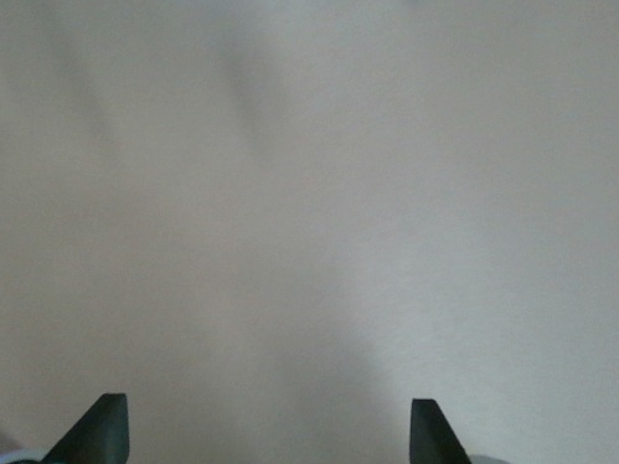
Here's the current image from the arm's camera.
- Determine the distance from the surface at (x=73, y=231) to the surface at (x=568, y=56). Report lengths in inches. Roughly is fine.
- About 14 in.
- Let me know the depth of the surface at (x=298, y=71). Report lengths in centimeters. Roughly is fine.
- About 31 cm.
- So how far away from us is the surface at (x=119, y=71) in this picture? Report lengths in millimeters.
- About 302 mm.
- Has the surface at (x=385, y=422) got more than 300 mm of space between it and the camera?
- Yes.
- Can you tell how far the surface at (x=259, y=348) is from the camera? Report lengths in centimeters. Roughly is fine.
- About 36 cm.
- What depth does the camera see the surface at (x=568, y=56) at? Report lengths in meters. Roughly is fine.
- About 0.31 m.
